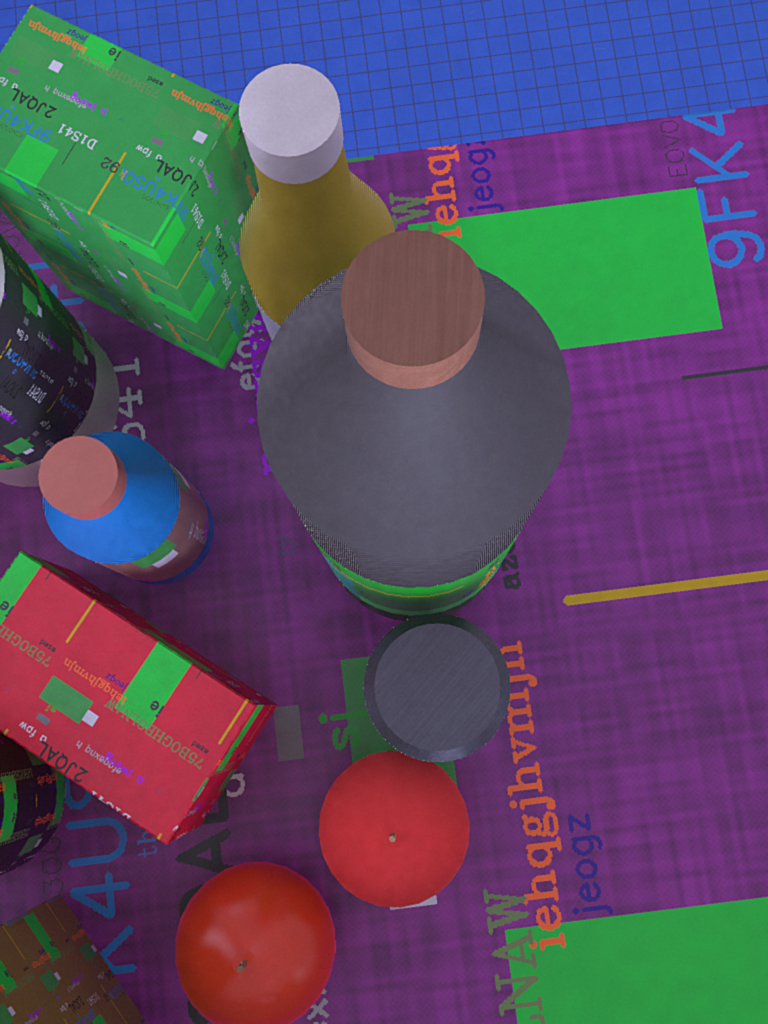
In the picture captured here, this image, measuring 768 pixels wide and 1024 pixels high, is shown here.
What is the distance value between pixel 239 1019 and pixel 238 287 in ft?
1.052

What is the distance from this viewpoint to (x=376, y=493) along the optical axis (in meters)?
0.273

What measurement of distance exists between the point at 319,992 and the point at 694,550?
0.873ft

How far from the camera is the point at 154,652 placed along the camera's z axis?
17.72 inches

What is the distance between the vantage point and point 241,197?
456mm

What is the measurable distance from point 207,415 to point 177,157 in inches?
6.42

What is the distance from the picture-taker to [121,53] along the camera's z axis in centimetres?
41.2

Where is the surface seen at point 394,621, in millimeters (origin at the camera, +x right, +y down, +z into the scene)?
(5, 53, 522)

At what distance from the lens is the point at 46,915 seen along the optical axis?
475 mm

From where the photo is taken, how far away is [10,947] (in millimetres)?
426

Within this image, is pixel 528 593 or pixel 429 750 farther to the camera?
pixel 528 593

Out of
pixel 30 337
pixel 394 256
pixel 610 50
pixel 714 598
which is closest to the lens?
pixel 394 256

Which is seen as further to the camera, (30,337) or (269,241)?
(30,337)

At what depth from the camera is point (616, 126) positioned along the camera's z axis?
0.564 meters

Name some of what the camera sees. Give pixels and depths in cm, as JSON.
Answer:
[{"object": "bottle", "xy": [125, 507], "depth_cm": 42.1}]

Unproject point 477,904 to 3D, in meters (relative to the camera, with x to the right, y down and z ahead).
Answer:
(0.043, 0.182, 0.498)

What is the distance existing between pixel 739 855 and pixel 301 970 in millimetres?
209

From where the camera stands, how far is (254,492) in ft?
1.756
